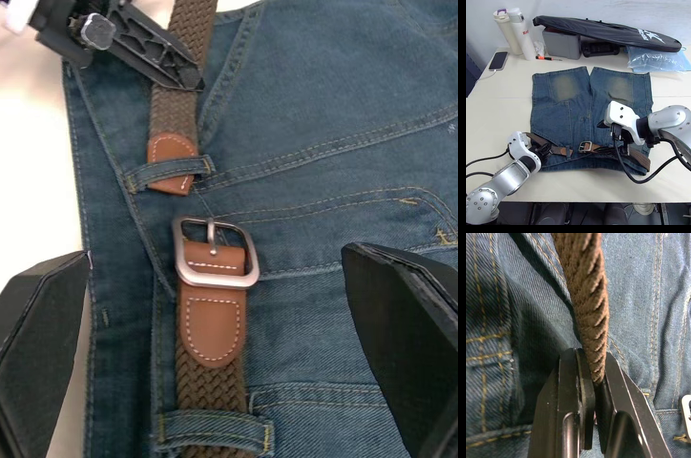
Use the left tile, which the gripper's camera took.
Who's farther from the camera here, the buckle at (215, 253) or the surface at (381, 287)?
The buckle at (215, 253), it's more distant.
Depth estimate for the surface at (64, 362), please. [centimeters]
Approximately 7.9 centimeters.
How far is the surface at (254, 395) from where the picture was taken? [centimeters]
That's 16.5 centimeters.
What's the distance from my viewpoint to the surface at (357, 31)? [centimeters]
I'd say 28.5 centimeters.
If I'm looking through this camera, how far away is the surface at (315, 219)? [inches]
Its depth is about 8.4 inches.
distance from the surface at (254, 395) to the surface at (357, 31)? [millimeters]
~268 millimeters
